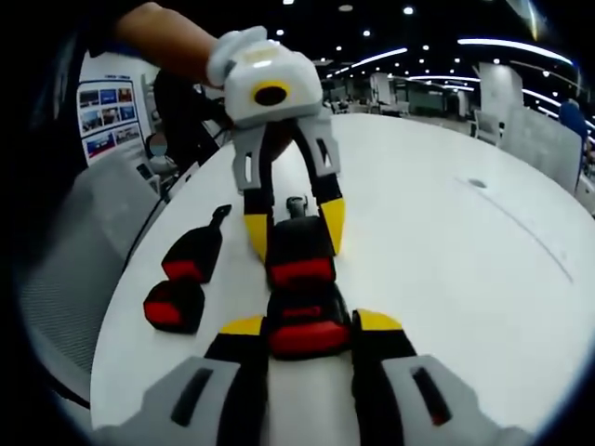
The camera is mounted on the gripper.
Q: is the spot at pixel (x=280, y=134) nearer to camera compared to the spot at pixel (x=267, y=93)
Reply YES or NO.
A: NO
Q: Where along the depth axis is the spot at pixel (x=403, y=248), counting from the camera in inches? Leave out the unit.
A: 6.6
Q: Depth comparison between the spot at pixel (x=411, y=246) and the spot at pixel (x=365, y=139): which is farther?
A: spot at pixel (x=365, y=139)
